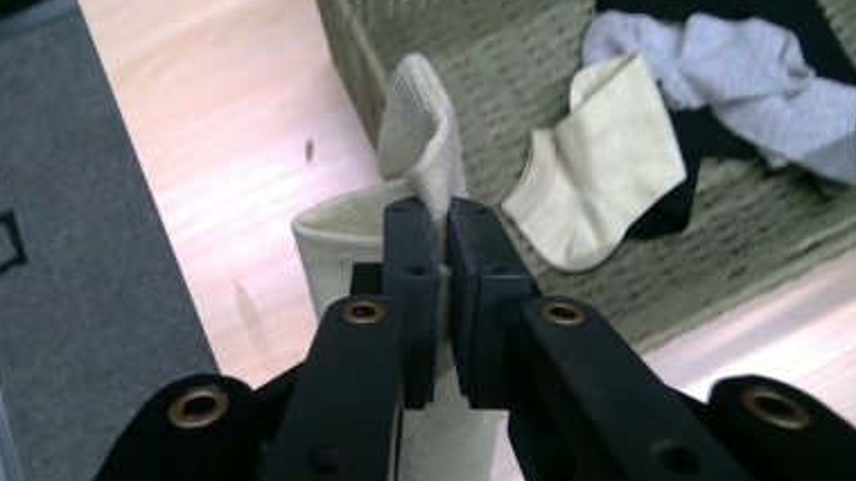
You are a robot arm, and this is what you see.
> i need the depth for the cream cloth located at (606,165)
12.1 inches
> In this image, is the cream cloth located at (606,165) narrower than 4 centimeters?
nope
